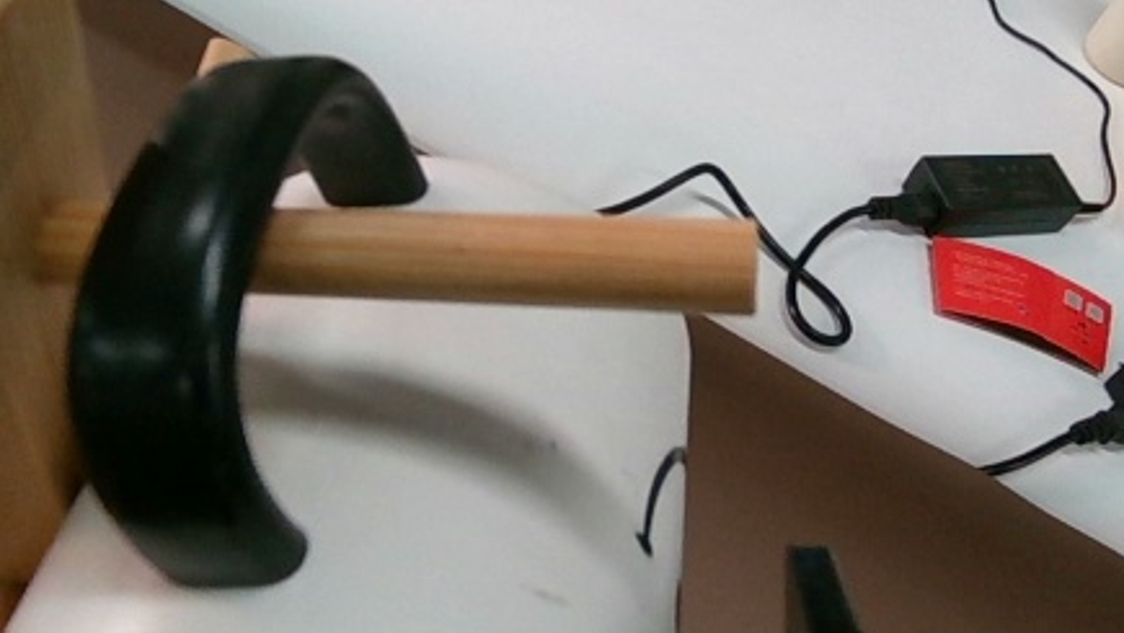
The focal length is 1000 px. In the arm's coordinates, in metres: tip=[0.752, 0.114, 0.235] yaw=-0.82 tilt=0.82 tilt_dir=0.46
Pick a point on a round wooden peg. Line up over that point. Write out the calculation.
Round wooden peg: pixel (499, 259)
Spot straight below the gripper: (599, 596)
Gap right in the picture ≈ -0.029 m
Gap up in the picture ≈ 0.004 m
Picture right, in the arm's axes = (cos(yaw), sin(yaw)) = (cos(-0.82), sin(-0.82)) = (0.682, -0.731)
Picture up, in the arm's axes = (-sin(yaw), cos(yaw)) = (0.731, 0.682)
Move = gap right · picture right + gap up · picture up = -0.029 · (0.682, -0.731) + 0.004 · (0.731, 0.682) = (-0.017, 0.024) m
Target = tip + move = (0.752, 0.114) + (-0.017, 0.024) = (0.735, 0.138) m
Length of the move = √((-0.017)² + 0.024²) = 0.029 m
Lined up before the move (within 0.02 m)? 0.029 ≥ 0.02, so no
